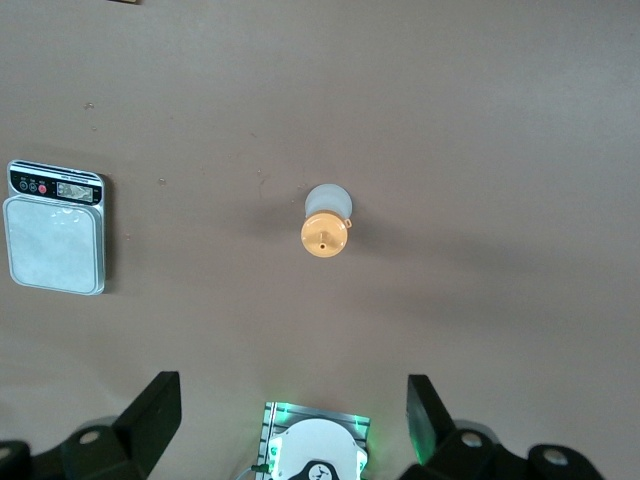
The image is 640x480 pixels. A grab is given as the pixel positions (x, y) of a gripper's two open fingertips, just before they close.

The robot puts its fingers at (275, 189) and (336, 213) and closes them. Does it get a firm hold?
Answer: No

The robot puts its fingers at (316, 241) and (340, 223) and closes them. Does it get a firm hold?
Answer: No

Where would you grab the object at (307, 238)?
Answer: [[294, 226], [358, 234]]

